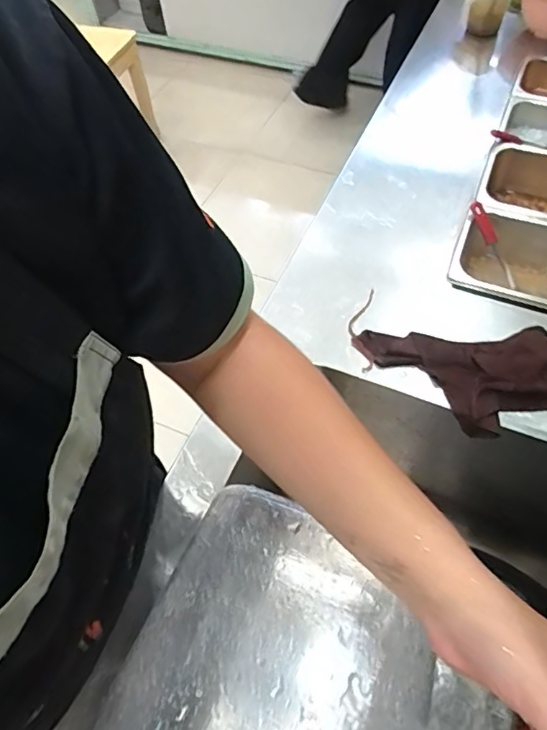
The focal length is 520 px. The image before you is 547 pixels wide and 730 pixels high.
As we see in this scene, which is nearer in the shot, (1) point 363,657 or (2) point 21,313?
(2) point 21,313

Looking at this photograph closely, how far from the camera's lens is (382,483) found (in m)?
0.33

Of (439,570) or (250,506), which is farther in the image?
(250,506)

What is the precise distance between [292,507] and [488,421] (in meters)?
0.26

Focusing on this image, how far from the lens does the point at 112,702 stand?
0.37 metres

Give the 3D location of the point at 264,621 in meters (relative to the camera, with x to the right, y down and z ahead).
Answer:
(-0.006, 0.178, 0.385)

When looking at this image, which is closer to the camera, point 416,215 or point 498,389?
point 498,389

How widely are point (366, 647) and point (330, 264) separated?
0.55 m

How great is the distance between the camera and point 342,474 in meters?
0.34

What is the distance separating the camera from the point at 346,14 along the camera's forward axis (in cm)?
206.2

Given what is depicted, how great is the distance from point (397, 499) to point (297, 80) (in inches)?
104.13

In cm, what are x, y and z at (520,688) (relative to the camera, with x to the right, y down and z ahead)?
(11.7, 15.2, 26.1)

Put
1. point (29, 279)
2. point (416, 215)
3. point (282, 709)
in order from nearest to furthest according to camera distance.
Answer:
point (29, 279) → point (282, 709) → point (416, 215)

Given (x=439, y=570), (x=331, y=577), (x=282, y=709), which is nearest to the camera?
(x=439, y=570)

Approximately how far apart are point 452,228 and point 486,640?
0.57 m

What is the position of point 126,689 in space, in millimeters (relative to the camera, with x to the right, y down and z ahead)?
(-97, 213, 369)

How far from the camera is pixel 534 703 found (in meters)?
0.26

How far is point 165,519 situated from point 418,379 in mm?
320

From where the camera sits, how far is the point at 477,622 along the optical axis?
0.28 meters

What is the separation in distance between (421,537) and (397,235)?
530mm

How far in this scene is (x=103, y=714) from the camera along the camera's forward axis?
0.36m

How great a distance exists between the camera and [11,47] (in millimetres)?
175

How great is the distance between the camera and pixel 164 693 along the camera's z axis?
0.36 meters
